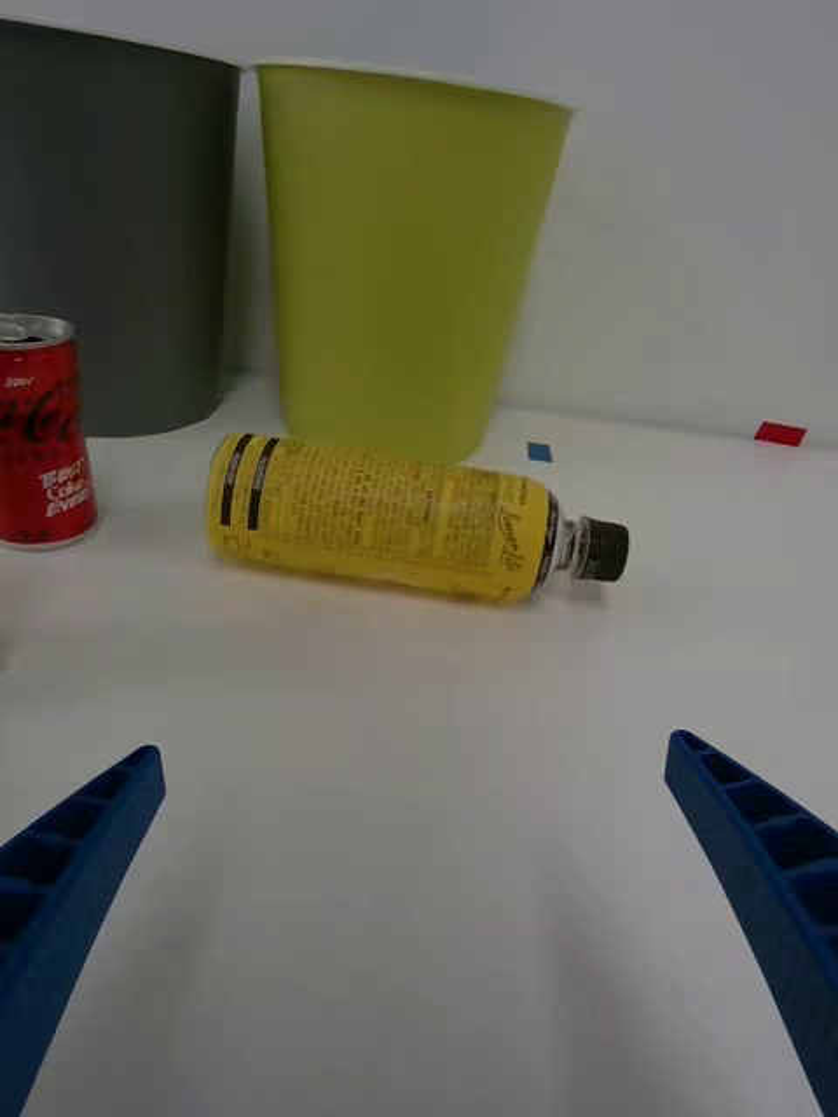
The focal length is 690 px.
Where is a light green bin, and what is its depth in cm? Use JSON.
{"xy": [407, 253], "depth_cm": 40.3}
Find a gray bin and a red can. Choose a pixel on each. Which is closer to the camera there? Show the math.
Gray bin: pixel (109, 229), depth ~ 39.7 cm
Red can: pixel (42, 433), depth ~ 31.5 cm
Comparison: 31.5 < 39.7
Closer: red can
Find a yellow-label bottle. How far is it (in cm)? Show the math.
Location: (407, 519)
Edge pixels: (206, 494), (625, 558)
Size in pixels = sqrt((625 - 206)**2 + (558 - 494)**2) = 424 px
Real size ~ 20.5 cm
Depth = focal length * real size / size in pixels = 690 * 20.5 / 424 = 33.4 cm
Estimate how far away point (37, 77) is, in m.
0.343
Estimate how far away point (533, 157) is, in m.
0.394
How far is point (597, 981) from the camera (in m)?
0.195
